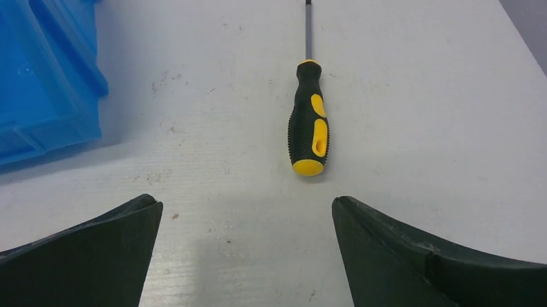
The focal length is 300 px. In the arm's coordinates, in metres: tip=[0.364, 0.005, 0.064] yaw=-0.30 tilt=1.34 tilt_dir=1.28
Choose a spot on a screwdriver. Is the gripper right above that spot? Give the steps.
Screwdriver: pixel (308, 131)
Spot straight below the gripper: (251, 232)
Gap right in the image ≈ 0.041 m
Gap up in the image ≈ 0.064 m
Image right, in the arm's axes = (cos(yaw), sin(yaw)) = (cos(-0.30), sin(-0.30)) = (0.955, -0.296)
Image up, in the arm's axes = (-sin(yaw), cos(yaw)) = (0.296, 0.955)
Move = gap right × image right + gap up × image up = 0.041 × (0.955, -0.296) + 0.064 × (0.296, 0.955) = (0.058, 0.049) m
Goal = tip + move = (0.364, 0.005) + (0.058, 0.049) = (0.422, 0.054) m
Length of the move = √(0.058² + 0.049²) = 0.076 m
Lined up (within 0.02 m)? 0.076 ≥ 0.02, so no
